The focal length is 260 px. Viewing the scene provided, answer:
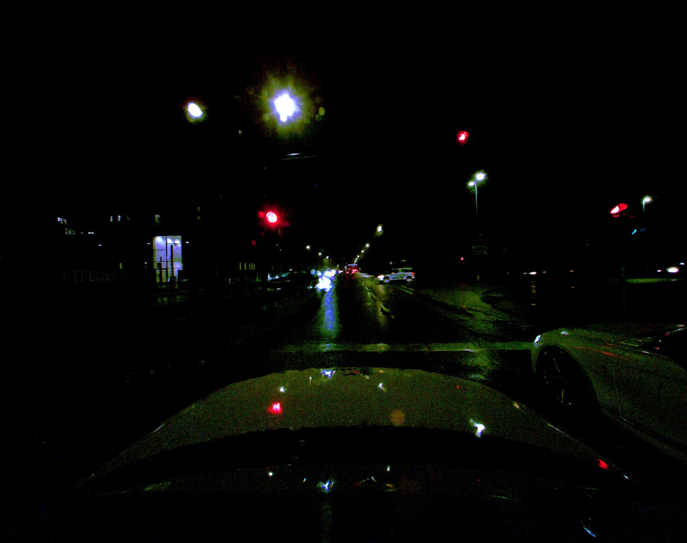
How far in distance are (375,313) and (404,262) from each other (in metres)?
37.9

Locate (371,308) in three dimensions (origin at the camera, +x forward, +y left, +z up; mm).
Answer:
(10292, -934, -1518)

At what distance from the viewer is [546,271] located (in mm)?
27182

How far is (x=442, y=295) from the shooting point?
48.2 ft

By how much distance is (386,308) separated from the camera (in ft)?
34.0

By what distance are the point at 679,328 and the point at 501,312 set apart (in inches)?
295

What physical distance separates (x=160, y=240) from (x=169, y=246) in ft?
3.21

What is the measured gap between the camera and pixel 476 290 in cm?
1684

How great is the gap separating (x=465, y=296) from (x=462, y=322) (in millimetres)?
6968

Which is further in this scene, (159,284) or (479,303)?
(159,284)

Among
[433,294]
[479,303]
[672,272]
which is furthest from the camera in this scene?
[672,272]

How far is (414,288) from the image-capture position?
19173mm

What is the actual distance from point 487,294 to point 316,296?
9.78 meters

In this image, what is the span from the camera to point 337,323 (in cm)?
774

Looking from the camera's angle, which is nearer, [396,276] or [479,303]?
[479,303]

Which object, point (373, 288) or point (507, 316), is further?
point (373, 288)

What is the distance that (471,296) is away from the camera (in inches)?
548

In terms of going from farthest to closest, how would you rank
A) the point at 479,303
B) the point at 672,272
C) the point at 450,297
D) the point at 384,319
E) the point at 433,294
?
the point at 672,272
the point at 433,294
the point at 450,297
the point at 479,303
the point at 384,319

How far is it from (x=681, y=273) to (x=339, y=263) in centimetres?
3808

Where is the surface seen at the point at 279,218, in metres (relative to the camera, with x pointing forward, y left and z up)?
(8.76, 2.36, 1.72)

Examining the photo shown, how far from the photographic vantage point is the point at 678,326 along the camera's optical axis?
6.27 feet

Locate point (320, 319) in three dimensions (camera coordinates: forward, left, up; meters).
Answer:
(8.20, 0.88, -1.57)

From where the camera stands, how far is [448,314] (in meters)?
8.85
